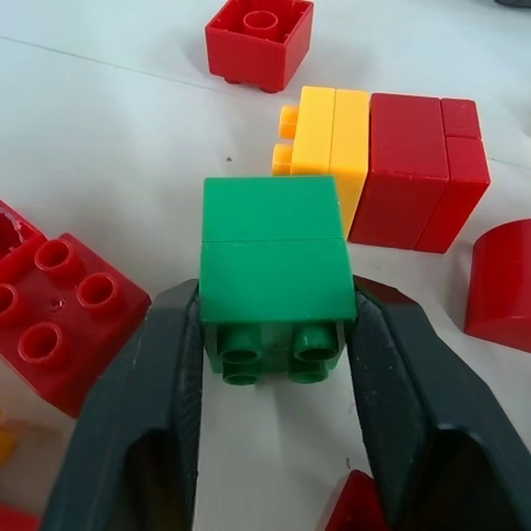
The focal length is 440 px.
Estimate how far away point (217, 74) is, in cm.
17.7
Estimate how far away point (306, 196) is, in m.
0.101
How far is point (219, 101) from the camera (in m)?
0.177
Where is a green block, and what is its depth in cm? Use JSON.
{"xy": [277, 290], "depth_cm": 8.7}
